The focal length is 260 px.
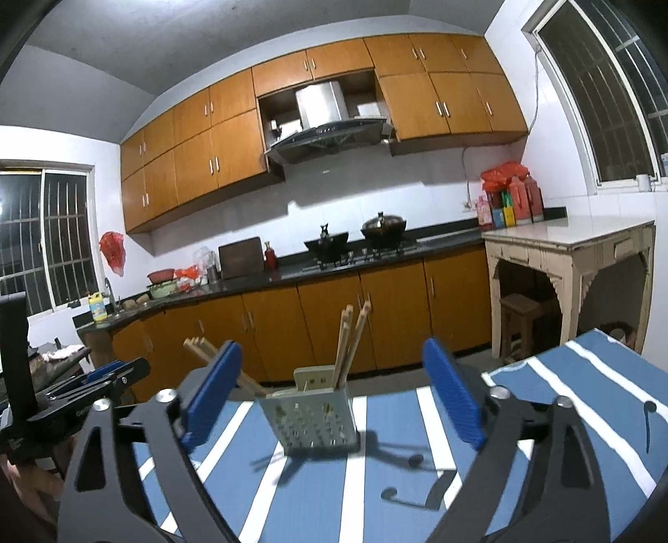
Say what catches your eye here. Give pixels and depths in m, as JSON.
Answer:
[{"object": "chopsticks", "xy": [342, 345], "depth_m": 0.272}]

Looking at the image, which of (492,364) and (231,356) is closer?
(231,356)

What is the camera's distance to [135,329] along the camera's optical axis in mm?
1340

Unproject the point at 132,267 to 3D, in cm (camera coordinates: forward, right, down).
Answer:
(194.2, -195.9, -3.5)

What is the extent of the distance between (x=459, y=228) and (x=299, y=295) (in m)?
1.331

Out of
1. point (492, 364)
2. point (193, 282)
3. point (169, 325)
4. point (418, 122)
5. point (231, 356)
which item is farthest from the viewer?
point (193, 282)

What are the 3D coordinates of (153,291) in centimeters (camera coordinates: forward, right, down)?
(195.6, -166.6, 18.7)

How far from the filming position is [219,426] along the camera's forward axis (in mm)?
436

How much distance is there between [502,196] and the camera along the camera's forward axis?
1.642 meters

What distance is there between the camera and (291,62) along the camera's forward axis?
1457 millimetres

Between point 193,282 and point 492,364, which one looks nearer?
point 492,364

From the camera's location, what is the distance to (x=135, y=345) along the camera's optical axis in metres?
1.300

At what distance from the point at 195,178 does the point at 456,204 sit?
2058mm

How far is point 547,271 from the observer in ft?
2.352

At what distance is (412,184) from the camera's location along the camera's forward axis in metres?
1.868

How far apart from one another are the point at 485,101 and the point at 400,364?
198.3cm

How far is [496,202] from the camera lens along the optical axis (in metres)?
1.679

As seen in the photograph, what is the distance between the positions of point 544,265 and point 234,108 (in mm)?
2137
